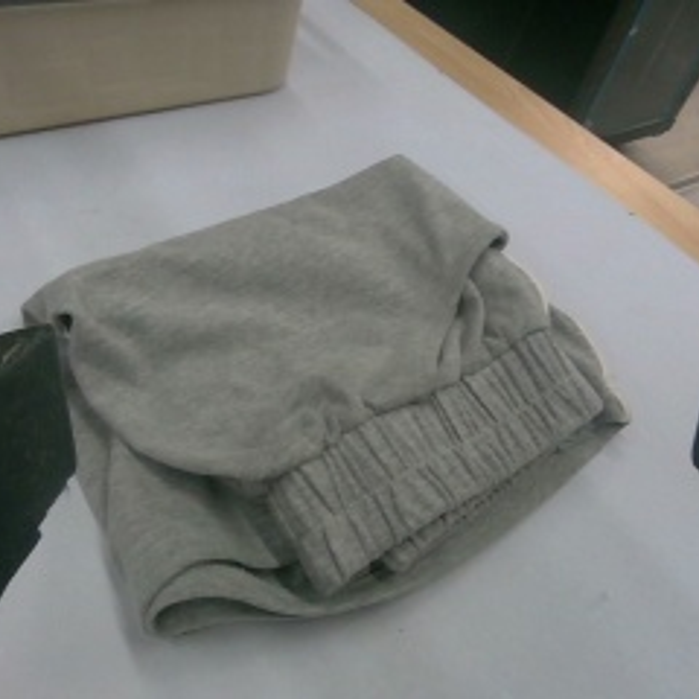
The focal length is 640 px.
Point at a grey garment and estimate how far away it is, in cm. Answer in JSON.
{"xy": [339, 394], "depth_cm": 23.4}
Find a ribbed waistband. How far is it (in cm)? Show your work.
Position in the image: (374, 502)
Edge pixels: (400, 410), (470, 510)
Apparent span = sqrt((470 - 400)^2 + (510 - 410)^2) = 122 px
Actual span: about 4.4 cm
Depth = focal length * actual span / apparent span = 640 * 4.4 / 122 = 23.1 cm
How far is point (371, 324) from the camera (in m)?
0.29
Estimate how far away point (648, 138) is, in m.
2.16
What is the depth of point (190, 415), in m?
0.25
